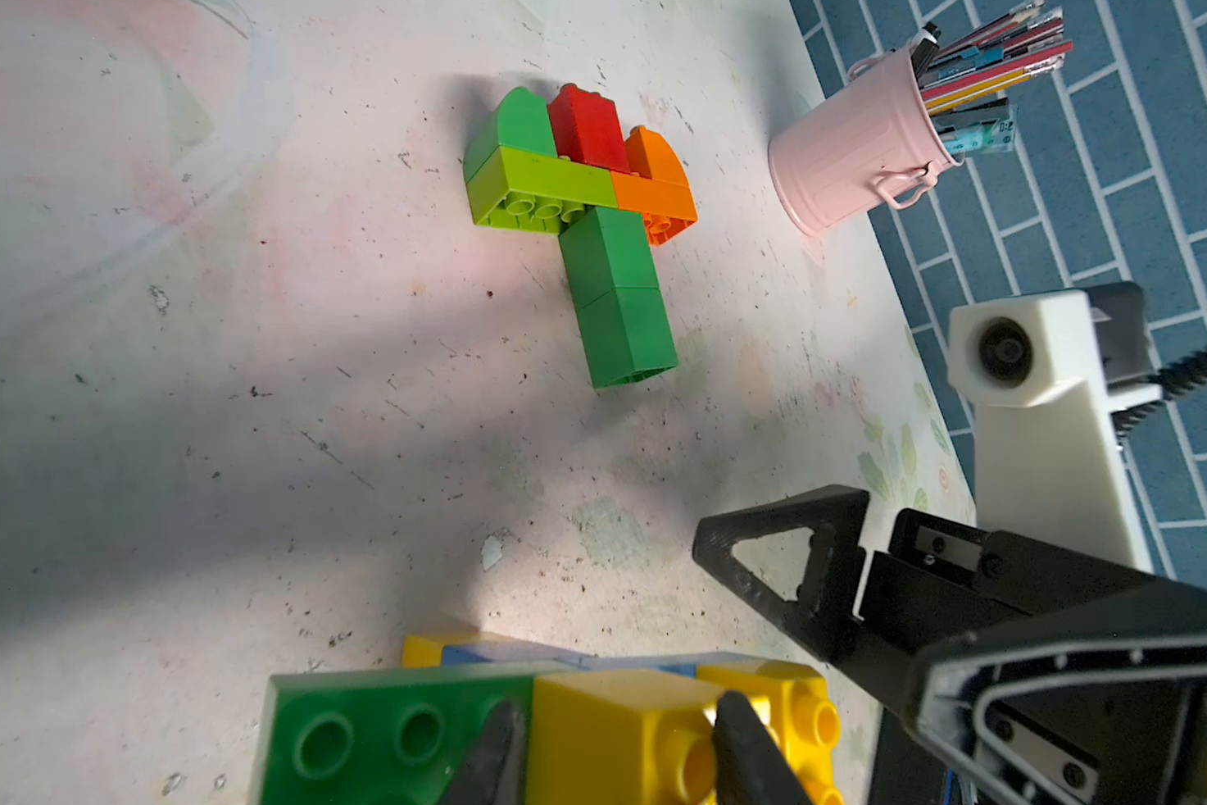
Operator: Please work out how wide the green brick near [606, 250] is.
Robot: Looks like 4.4 centimeters.
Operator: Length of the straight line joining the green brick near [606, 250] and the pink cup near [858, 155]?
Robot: About 26.5 centimeters.
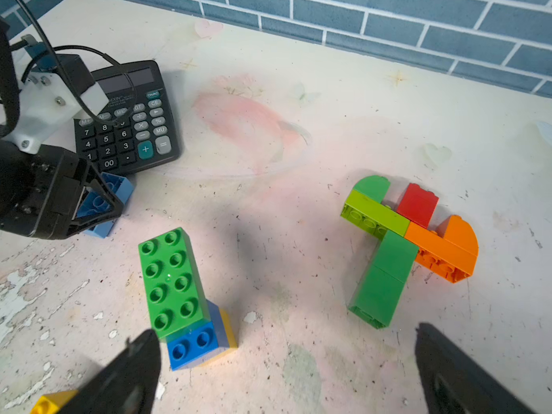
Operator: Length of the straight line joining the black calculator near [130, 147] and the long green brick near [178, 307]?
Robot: About 24.2 centimeters.
